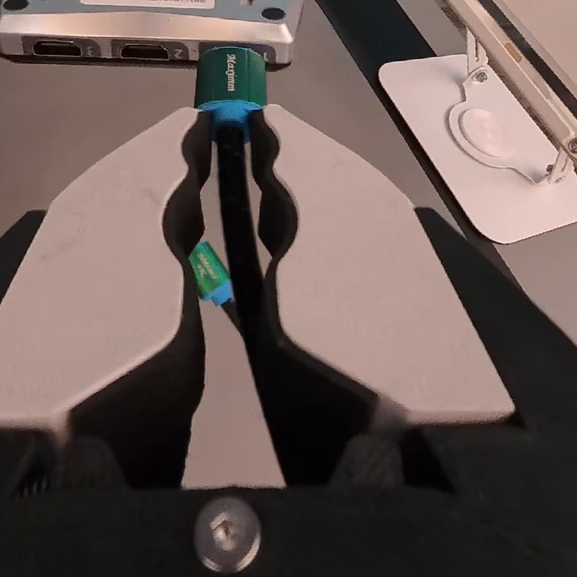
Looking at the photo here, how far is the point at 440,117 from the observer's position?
579 mm

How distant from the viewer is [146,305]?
3.10 inches

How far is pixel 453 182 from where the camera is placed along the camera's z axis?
54.6cm

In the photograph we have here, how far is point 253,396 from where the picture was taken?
1.326ft

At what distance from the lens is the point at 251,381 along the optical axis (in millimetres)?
407
